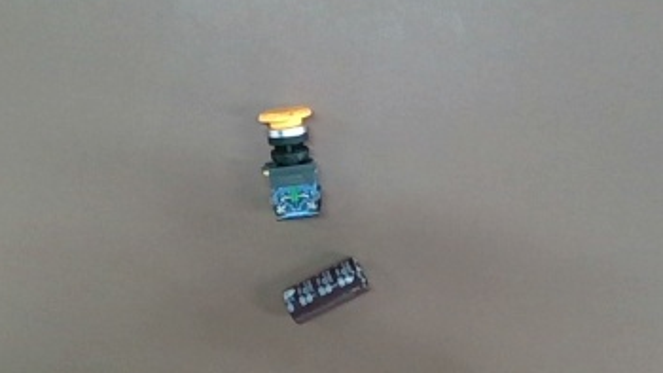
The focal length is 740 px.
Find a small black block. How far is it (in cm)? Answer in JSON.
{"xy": [328, 288], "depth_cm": 55.6}
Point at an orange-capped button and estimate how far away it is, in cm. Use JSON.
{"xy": [292, 173], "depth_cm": 53.5}
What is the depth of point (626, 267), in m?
0.568
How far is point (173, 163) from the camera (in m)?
0.564
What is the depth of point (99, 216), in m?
0.575
